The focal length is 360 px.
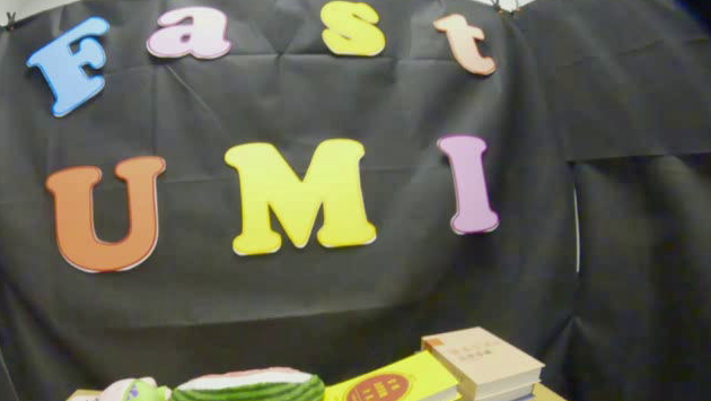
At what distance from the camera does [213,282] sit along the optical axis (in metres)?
0.806

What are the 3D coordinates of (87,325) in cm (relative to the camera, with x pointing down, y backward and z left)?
(34.9, -68.9, 67.6)

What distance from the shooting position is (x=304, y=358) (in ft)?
2.720

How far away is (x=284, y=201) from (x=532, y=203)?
811mm

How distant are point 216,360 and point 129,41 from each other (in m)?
1.102

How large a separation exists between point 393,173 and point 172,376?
0.853 metres

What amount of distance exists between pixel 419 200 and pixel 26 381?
4.288ft

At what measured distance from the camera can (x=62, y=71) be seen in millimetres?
781

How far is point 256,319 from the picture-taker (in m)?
0.813

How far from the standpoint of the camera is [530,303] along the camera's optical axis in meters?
1.077

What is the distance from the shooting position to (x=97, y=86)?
808 millimetres

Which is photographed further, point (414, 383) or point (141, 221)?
point (141, 221)

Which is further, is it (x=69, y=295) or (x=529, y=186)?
(x=529, y=186)

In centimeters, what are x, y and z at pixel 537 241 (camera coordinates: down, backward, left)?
(11.7, -111.4, -62.8)

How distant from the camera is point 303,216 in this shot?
898 millimetres

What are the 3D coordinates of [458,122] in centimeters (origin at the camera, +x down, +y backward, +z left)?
(-28.6, -108.6, -33.2)

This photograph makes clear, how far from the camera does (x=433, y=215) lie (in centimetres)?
99.2

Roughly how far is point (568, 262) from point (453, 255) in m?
0.540

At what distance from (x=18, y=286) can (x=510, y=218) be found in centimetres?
148.0

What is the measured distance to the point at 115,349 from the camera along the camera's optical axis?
2.296 feet
